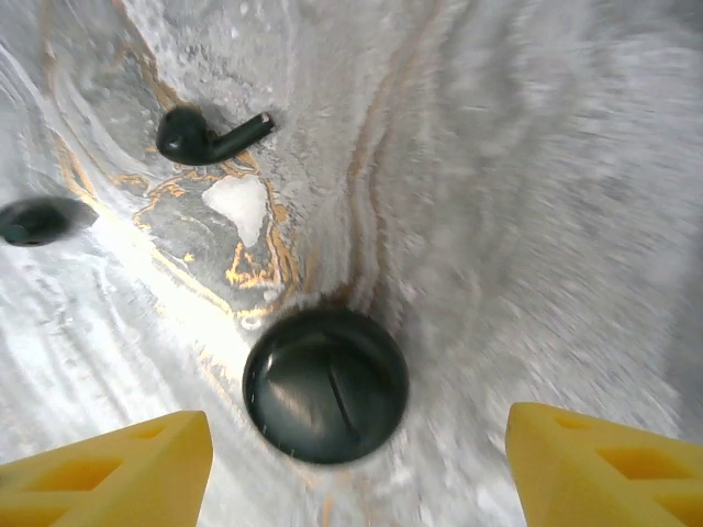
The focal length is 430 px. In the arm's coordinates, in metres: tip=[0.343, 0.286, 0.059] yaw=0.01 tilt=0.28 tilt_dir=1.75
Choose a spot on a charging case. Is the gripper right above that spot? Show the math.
Charging case: pixel (325, 384)
Spot straight below the gripper: (362, 375)
Error right in the picture ~ -0.010 m
Error up in the picture ~ -0.002 m
Picture right, in the arm's axes = (cos(yaw), sin(yaw)) = (cos(0.01), sin(0.01)) = (1.000, 0.010)
Picture up, in the arm's axes = (-sin(yaw), cos(yaw)) = (-0.010, 1.000)
Move = error right * picture right + error up * picture up = -0.010 * (1.000, 0.010) + (-0.002) * (-0.010, 1.000) = (-0.010, -0.002) m
New position = tip + move = (0.343, 0.286) + (-0.010, -0.002) = (0.333, 0.284) m
Distance to move = sqrt((-0.010)**2 + (-0.002)**2) = 0.010 m
Lined up (within 0.02 m)? 0.010 < 0.02, so yes
